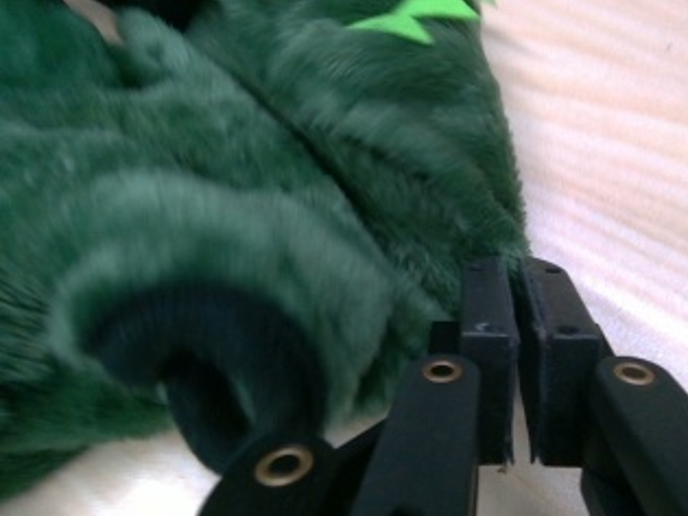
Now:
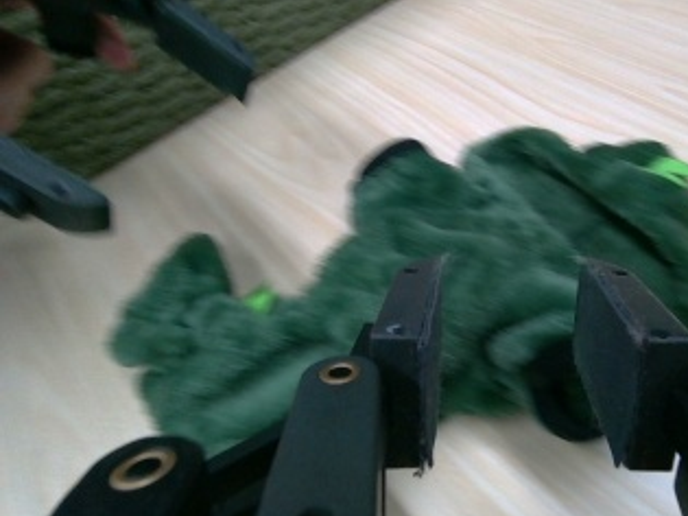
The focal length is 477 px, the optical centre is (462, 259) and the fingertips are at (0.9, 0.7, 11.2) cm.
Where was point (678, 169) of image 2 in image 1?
[434, 7]
